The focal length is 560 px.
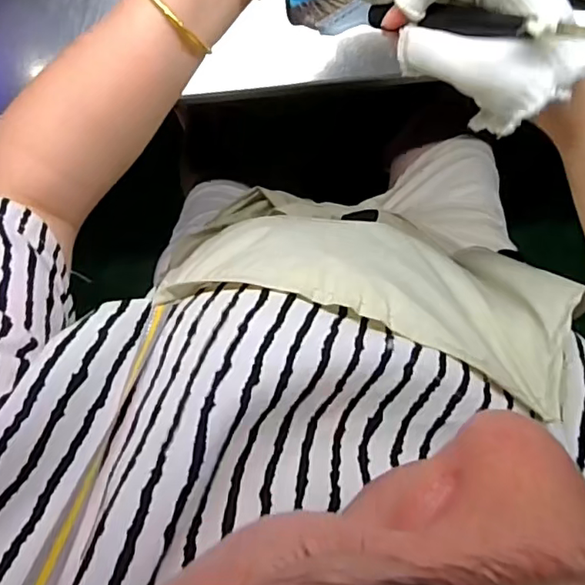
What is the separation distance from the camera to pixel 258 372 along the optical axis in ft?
0.71

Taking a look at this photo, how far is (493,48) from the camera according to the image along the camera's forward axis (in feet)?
0.86

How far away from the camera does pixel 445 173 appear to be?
668 millimetres

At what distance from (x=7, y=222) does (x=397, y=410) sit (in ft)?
0.69

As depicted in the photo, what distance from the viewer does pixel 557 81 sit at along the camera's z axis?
0.25m

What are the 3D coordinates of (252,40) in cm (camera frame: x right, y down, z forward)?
(-7.3, -47.3, 98.2)

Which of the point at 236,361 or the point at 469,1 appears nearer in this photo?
the point at 236,361

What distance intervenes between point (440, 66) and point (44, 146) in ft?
0.71

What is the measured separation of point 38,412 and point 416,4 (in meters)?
0.25

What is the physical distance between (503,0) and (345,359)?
189 mm

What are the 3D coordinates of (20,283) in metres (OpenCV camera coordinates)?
(-0.127, -0.007, 0.275)

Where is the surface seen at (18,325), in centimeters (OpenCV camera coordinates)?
(-11.8, 1.1, 25.8)

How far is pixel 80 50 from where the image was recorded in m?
0.30

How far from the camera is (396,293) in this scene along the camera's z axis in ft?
0.87

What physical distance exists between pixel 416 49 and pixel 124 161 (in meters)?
0.19

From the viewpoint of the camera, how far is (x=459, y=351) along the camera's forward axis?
0.25 metres

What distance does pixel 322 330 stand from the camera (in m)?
0.24

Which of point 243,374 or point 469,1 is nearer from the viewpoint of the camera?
point 243,374

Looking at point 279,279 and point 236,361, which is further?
point 279,279

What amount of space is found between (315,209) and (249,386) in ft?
1.02

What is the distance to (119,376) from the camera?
0.24 meters
